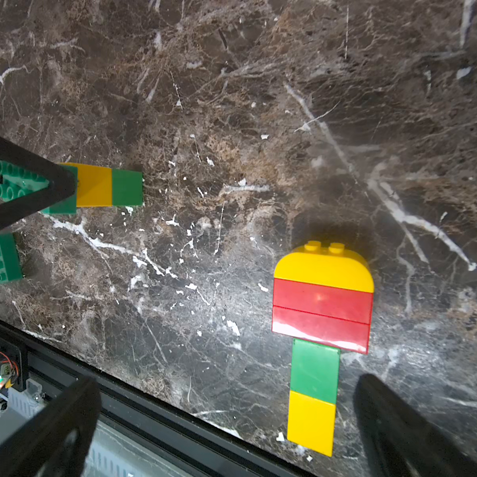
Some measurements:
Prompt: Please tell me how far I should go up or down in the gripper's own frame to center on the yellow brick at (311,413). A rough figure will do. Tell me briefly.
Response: Looks like 103 millimetres down.

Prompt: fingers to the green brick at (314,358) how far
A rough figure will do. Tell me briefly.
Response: Something like 113 millimetres.

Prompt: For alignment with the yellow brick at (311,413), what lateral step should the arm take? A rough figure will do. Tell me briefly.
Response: 60 millimetres right, roughly.

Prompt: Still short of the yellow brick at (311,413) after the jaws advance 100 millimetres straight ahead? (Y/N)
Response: N

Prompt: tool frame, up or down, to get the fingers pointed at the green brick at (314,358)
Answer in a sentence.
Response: It's down.

